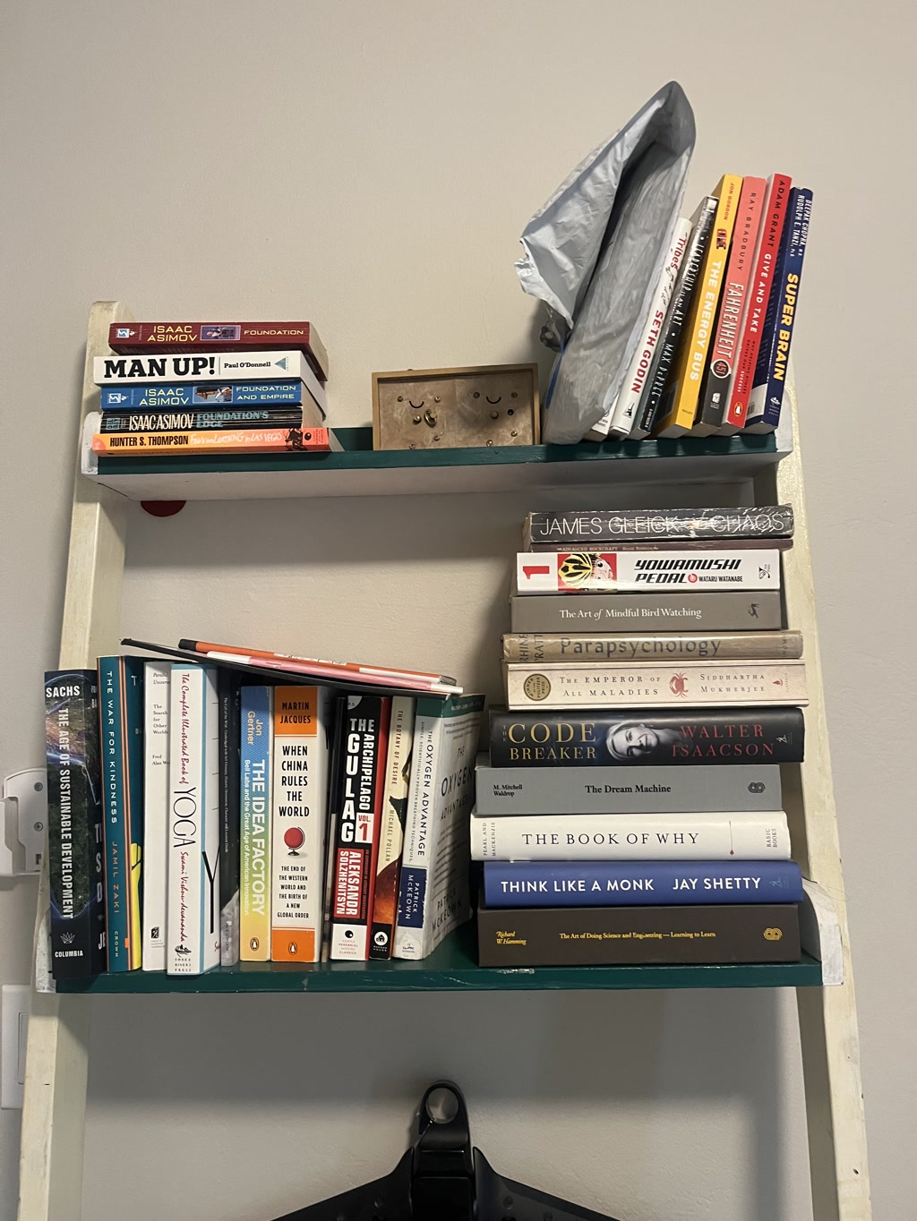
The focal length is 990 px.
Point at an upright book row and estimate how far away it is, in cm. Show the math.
Location: (251, 821)
Opposite edges: (49, 814), (467, 824)
Span in pixels = sqrt((467 - 49)^2 + (824 - 814)^2) = 418 px
Physical span: about 31.4 cm
Distance from the camera = focal length * physical span / span in pixels = 990 * 31.4 / 418 = 74.4 cm
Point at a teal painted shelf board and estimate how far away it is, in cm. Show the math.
Location: (454, 975)
Opposite edges: (57, 986), (820, 975)
Span in pixels = sqrt((820 - 57)^2 + (986 - 975)^2) = 763 px
Physical span: about 55.2 cm
Distance from the camera = focal length * physical span / span in pixels = 990 * 55.2 / 763 = 71.6 cm
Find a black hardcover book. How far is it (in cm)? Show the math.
Location: (638, 935)
Opposite edges: (477, 938), (798, 933)
Span in pixels = sqrt((798 - 477)^2 + (938 - 933)^2) = 321 px
Physical span: about 23.2 cm
Distance from the camera = focal length * physical span / span in pixels = 990 * 23.2 / 321 = 71.6 cm
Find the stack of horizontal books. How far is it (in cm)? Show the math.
Location: (644, 744)
Opposite edges: (614, 963), (669, 509)
Span in pixels = sqrt((669 - 614)^2 + (963 - 509)^2) = 457 px
Physical span: about 34.0 cm
Distance from the camera = focal length * physical span / span in pixels = 990 * 34.0 / 457 = 73.7 cm
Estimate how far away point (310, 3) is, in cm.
95.5
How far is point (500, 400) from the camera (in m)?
0.83
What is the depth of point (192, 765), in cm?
73.7
